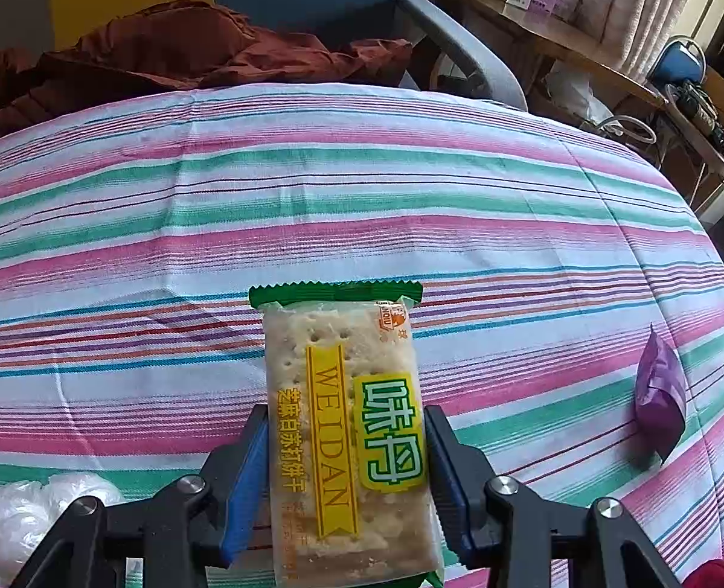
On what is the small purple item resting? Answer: The small purple item is resting on the striped cloth.
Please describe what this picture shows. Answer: The picture shows a packet of crackers between the jaws of a gripper above a striped cloth, with a small purple item to the right and clear, crumpled plastic to the left.
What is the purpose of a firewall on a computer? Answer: A firewall monitors network traffic and blocks connections that are not permitted.
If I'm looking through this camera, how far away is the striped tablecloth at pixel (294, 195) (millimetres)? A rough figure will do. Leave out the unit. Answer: 207
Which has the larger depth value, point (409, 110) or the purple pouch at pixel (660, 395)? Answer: point (409, 110)
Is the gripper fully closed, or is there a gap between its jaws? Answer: The gripper is open, with a gap between its two jaws.
